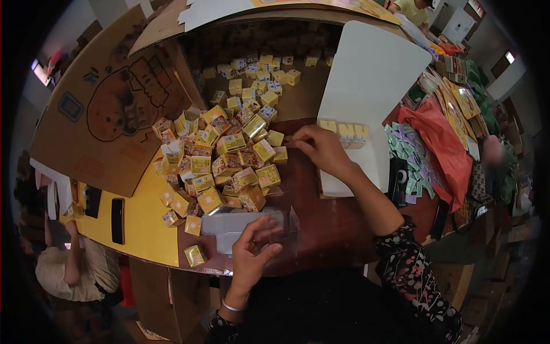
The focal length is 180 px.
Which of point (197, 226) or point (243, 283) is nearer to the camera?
point (243, 283)

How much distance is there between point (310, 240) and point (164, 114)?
1.849 feet

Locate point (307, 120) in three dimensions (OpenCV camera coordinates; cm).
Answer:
(9.7, -18.0, 56.3)

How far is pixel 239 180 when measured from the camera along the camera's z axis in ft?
1.230

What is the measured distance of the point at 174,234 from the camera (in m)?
0.422

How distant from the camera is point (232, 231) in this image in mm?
378

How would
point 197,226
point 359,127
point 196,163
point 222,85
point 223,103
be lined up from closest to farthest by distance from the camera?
1. point 196,163
2. point 197,226
3. point 359,127
4. point 223,103
5. point 222,85

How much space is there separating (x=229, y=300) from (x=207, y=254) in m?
0.163

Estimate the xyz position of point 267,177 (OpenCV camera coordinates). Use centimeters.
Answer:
(-2.5, 0.7, 40.8)

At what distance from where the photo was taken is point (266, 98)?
49.4 centimetres

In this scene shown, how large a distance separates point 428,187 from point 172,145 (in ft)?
2.813

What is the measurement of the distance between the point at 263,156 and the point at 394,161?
37.2 centimetres

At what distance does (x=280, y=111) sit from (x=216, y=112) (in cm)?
21.4

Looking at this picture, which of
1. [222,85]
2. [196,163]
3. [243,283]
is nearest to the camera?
[243,283]

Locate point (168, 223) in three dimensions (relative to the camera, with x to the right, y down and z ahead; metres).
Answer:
(-0.290, 0.130, 0.384)

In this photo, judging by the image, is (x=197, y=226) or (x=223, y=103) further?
(x=223, y=103)

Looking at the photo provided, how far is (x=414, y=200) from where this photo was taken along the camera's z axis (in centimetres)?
46.7

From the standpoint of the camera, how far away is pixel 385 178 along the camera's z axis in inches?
17.31

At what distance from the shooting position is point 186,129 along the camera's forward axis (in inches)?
16.94

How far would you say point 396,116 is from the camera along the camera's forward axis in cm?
55.0

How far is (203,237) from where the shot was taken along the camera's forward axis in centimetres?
42.7

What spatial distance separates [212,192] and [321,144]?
0.839 ft

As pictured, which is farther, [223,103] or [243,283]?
[223,103]
